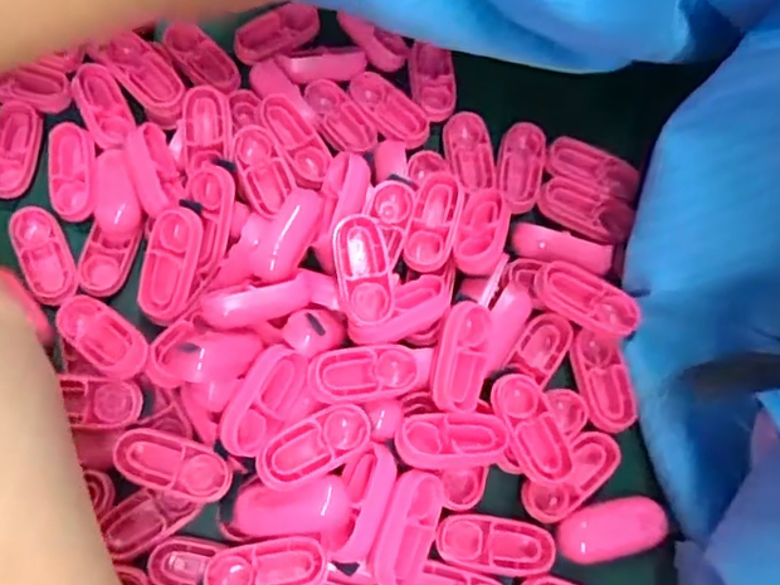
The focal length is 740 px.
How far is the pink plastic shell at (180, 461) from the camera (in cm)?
21.1
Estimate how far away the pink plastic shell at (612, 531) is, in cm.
22.1
